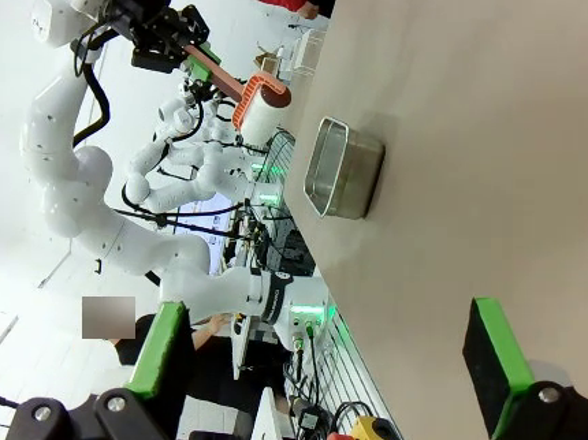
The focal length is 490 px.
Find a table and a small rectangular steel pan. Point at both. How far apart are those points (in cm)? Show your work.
Table: pixel (557, 90), depth ≈ 33.6 cm
Small rectangular steel pan: pixel (346, 170), depth ≈ 61.6 cm
Gap in the image plane ≈ 16.1 cm
Depth gap = 61.6 − 33.6 = 28.0 cm
Total distance = √(gap in the image plane² + depth gap²) = √(16.1² + 28.0²) = 32.3 cm
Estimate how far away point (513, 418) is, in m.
0.086
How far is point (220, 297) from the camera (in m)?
1.074
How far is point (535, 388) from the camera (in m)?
0.093
